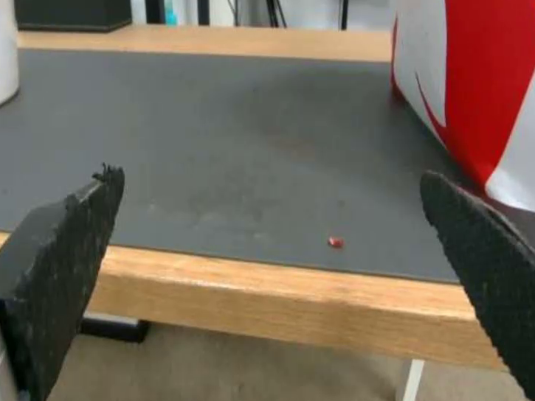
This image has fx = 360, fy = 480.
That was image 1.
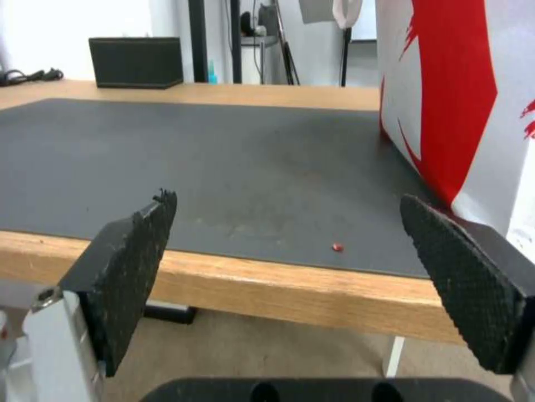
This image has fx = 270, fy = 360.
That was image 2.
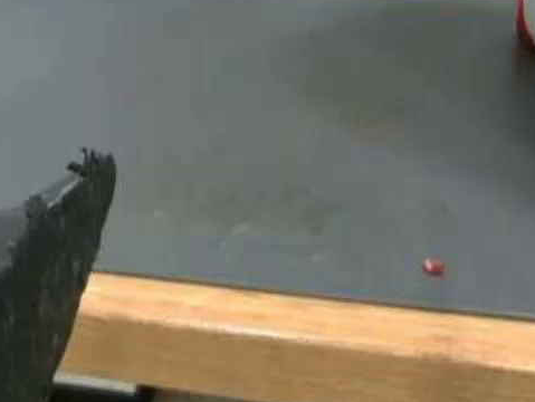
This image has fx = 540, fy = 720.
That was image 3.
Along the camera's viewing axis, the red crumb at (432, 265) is 0.22 m out.
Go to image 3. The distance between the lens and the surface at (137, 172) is 0.27 m.
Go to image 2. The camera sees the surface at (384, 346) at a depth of 1.06 m.
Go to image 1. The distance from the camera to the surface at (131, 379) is 1.06 m.
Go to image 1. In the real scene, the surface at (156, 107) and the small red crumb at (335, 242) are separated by 0.24 m, point to point.
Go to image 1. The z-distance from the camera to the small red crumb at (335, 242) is 0.22 m.
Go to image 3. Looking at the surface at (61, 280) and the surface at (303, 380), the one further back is the surface at (303, 380).
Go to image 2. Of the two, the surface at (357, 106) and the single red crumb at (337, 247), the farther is the surface at (357, 106).
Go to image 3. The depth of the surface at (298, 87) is 0.35 m.
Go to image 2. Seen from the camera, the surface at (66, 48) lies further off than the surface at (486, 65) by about 0.69 m.
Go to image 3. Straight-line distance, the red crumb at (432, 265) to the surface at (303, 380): 0.06 m.
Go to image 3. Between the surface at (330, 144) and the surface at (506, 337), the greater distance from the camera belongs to the surface at (330, 144).
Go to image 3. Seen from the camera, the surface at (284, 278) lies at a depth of 0.22 m.
